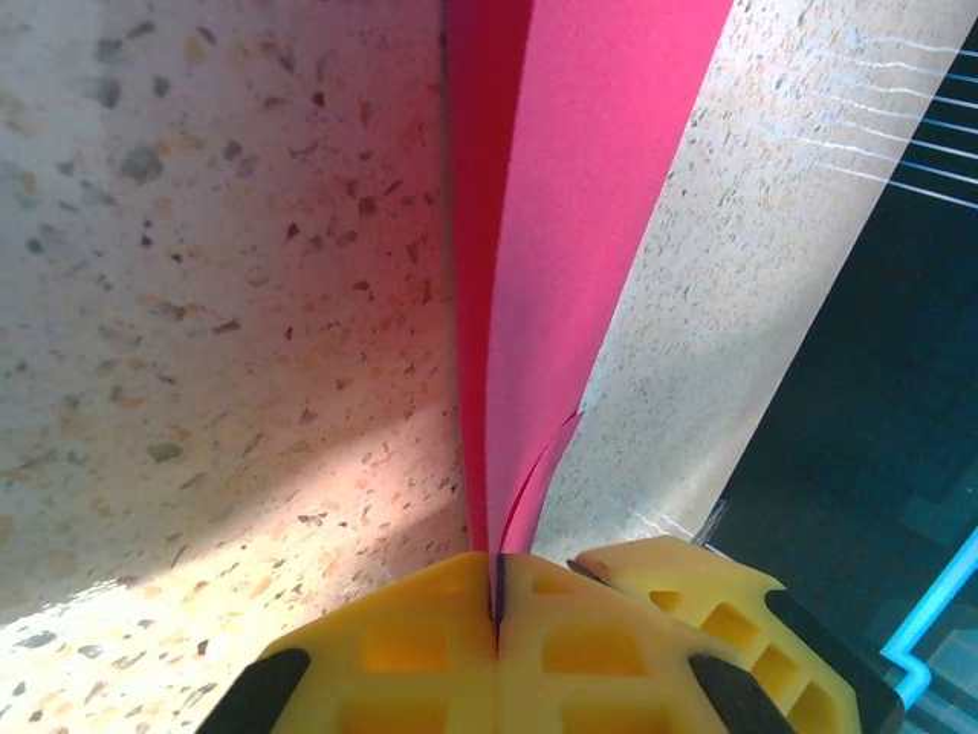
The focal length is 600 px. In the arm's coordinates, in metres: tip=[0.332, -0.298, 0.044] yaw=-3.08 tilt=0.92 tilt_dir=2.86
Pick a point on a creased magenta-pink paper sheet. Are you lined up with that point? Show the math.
Creased magenta-pink paper sheet: at (572, 92)
Going straight down, the gripper lands at: (361, 478)
Offset right in the picture ≈ 0.051 m
Offset up in the picture ≈ 0.056 m
Picture right, in the arm's axes = (cos(yaw), sin(yaw)) = (cos(-3.08), sin(-3.08)) = (-0.998, -0.062)
Picture up, in the arm's axes = (-sin(yaw), cos(yaw)) = (0.062, -0.998)
Move = offset right · picture right + offset up · picture up = 0.051 · (-0.998, -0.062) + 0.056 · (0.062, -0.998) = (-0.047, -0.059) m
Goal = tip + move = (0.332, -0.298) + (-0.047, -0.059) = (0.285, -0.357) m
Length of the move = √((-0.047)² + (-0.059)²) = 0.075 m
Lined up (within 0.02 m)? 0.075 ≥ 0.02, so no
